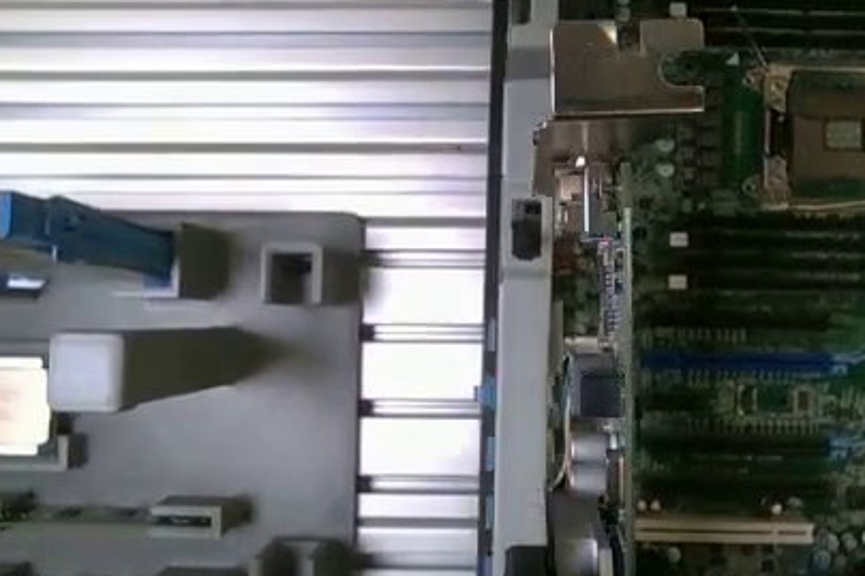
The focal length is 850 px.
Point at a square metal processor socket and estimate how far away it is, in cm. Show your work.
Location: (7, 388)
Edges: (10, 356), (10, 455)
Apparent size = 455 - 356 = 99 px
Actual size ~ 5.0 cm
Depth = focal length * actual size / apparent size = 850 * 5.0 / 99 = 42.9 cm
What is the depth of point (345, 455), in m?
0.43
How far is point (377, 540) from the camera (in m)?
0.43
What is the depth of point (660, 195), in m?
0.42
